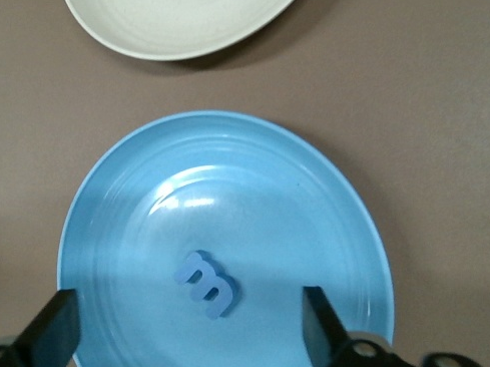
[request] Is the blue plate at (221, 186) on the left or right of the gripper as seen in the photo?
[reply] right
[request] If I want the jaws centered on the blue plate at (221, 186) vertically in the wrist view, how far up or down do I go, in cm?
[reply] up: 3.0
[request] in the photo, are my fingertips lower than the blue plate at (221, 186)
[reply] yes
